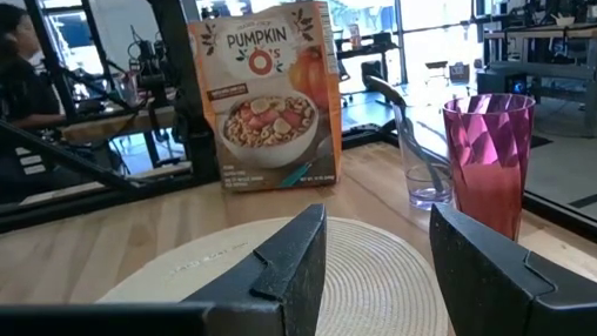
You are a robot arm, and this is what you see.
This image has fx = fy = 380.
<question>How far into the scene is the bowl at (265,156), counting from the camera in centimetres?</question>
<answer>62.6 centimeters</answer>
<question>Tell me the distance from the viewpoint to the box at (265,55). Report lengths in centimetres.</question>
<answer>58.5 centimeters</answer>
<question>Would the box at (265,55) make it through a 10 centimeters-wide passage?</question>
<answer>no</answer>
